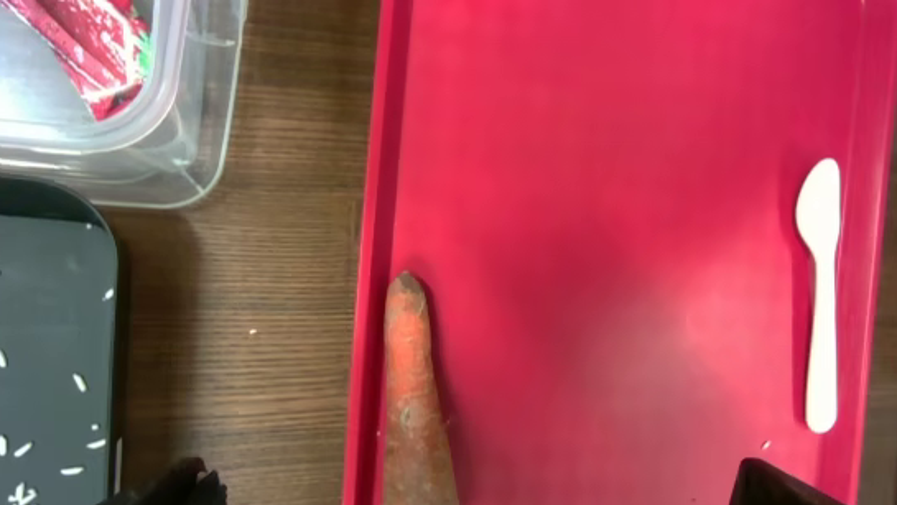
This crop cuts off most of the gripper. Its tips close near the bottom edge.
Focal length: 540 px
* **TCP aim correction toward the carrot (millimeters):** left 22 and down 93
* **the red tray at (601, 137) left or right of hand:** right
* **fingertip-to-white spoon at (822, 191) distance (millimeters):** 300
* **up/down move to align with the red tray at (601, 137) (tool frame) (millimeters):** up 27
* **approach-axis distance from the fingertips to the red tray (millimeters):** 206
